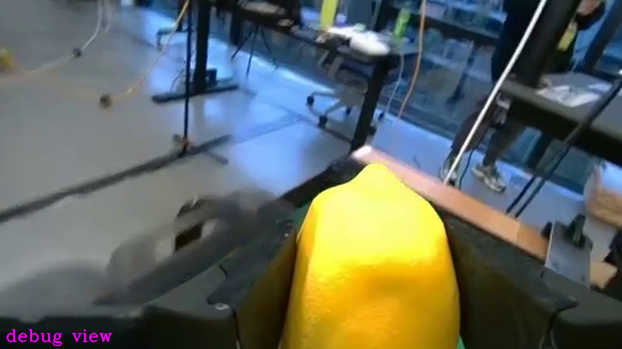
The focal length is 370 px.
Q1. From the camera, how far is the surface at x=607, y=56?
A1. approximately 2.4 m

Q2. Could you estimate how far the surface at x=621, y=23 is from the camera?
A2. approximately 2.3 m

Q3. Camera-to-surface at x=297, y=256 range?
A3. approximately 0.1 m

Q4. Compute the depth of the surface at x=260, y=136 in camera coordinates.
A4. approximately 2.5 m

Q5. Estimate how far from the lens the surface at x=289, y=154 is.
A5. approximately 2.3 m

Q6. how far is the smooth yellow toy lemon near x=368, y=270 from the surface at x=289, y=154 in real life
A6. approximately 2.3 m

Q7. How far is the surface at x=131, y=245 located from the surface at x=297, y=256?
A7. approximately 0.2 m

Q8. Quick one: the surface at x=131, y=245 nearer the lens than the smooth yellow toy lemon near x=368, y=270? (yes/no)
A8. no

